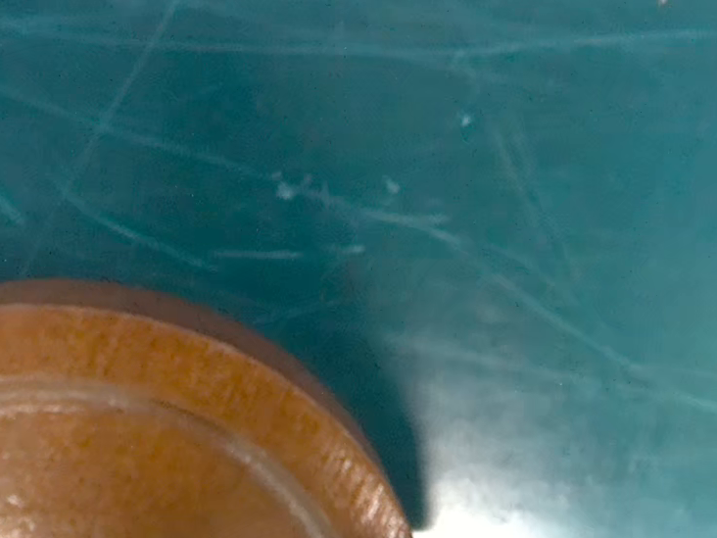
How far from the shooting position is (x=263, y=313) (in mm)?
94

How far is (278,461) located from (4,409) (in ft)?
0.12

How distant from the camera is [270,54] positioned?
86 mm

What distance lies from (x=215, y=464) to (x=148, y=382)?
1.4 centimetres

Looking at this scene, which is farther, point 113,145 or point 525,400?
point 525,400

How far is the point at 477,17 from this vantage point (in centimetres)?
9.0

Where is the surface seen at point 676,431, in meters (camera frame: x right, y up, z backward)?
(0.051, -0.024, -0.113)

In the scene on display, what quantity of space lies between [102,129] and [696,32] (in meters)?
0.09

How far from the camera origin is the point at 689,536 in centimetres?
11.9

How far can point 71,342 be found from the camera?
8.2 centimetres

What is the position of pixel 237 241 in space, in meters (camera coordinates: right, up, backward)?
(-0.017, 0.003, -0.091)

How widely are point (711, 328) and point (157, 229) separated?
8.7 cm

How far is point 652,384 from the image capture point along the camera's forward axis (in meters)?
0.11

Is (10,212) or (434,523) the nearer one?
(10,212)

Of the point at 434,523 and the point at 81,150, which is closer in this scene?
the point at 81,150

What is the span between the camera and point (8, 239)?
0.09 m

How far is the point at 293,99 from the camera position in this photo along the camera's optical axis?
0.09 metres

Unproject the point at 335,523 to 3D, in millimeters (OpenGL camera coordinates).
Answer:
(-4, -32, -93)

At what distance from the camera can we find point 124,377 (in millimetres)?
84
